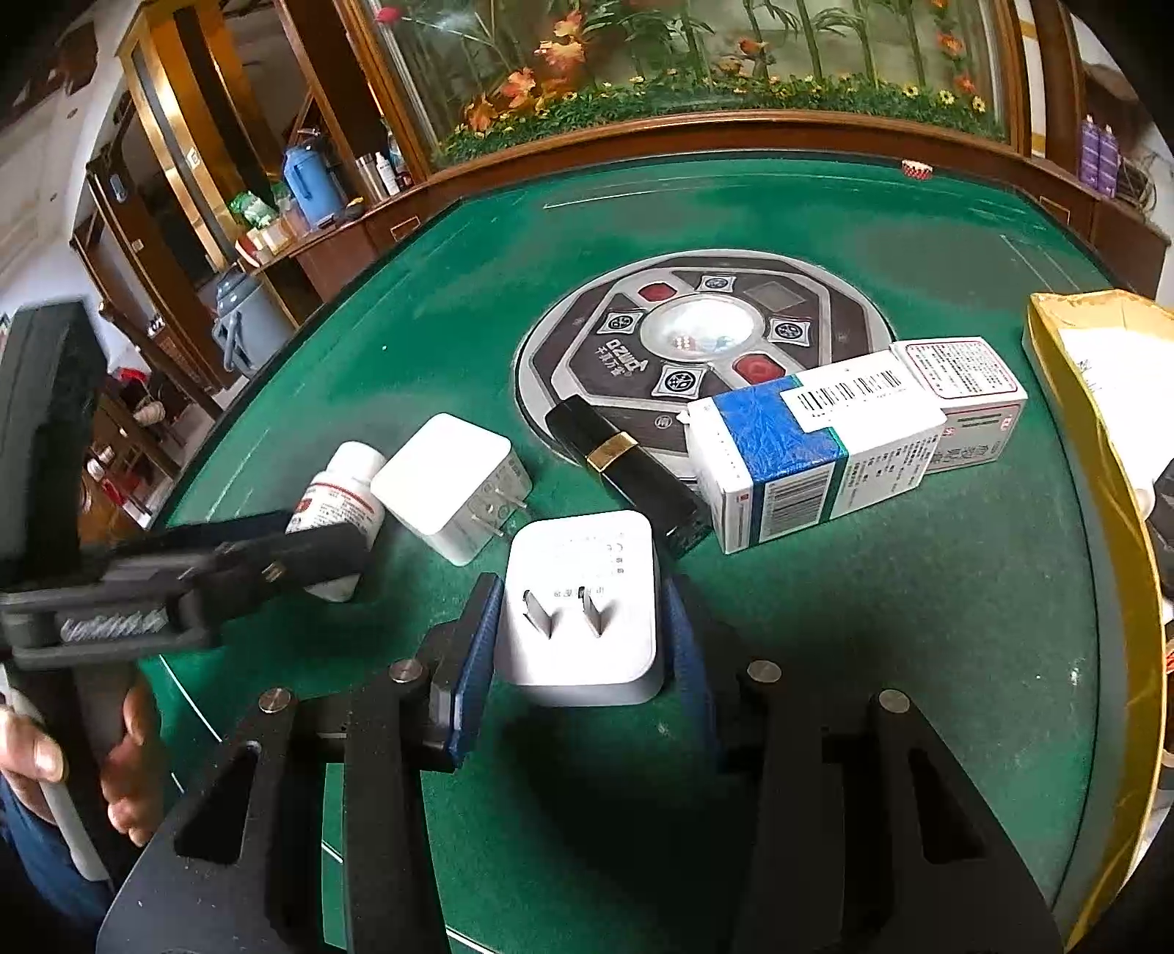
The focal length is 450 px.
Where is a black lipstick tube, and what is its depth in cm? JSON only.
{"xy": [624, 470], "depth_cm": 14.4}
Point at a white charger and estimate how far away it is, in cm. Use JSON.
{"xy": [448, 485], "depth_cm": 15.3}
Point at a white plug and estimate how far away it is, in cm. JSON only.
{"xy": [584, 610], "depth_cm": 9.9}
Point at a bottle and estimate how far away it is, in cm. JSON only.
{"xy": [342, 500], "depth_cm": 15.4}
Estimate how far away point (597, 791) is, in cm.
9.9
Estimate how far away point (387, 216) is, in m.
1.202
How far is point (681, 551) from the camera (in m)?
0.135
